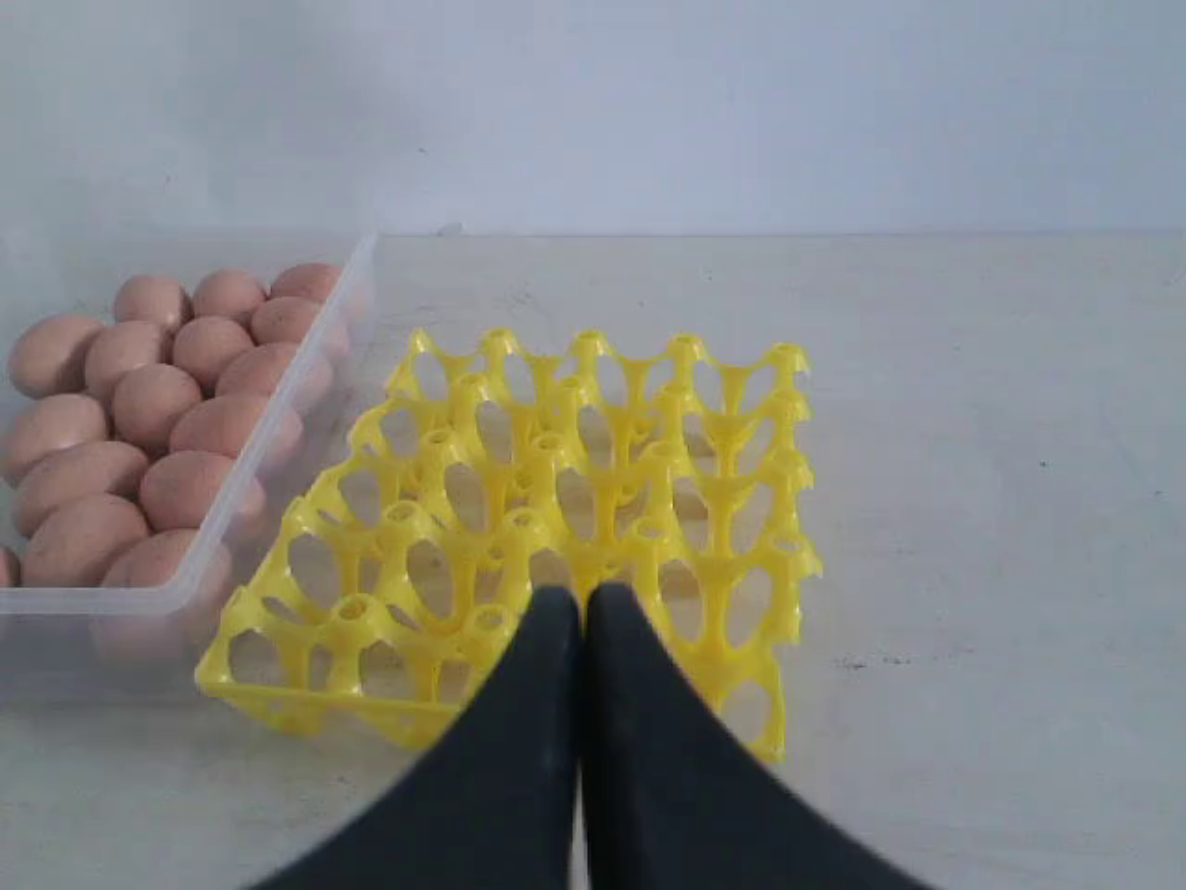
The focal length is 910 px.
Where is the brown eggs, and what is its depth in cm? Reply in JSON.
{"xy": [158, 405], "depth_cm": 43.2}
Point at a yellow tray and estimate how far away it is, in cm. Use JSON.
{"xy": [556, 483], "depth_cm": 43.8}
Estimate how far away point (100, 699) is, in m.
0.345
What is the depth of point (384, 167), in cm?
67.5
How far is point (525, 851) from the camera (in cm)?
6.3
